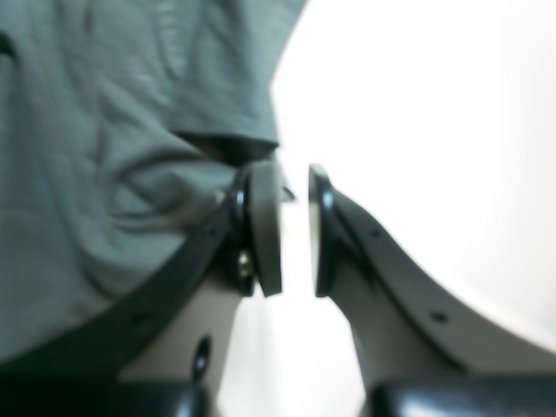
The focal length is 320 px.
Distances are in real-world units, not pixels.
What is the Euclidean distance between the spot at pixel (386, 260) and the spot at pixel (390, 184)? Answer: Around 16.7 centimeters.
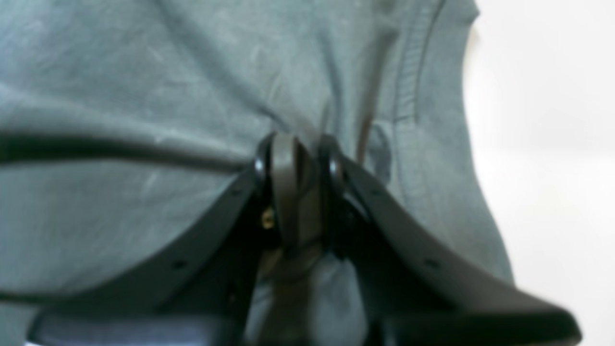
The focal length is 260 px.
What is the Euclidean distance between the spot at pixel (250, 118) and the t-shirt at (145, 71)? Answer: Around 5.1 centimeters.
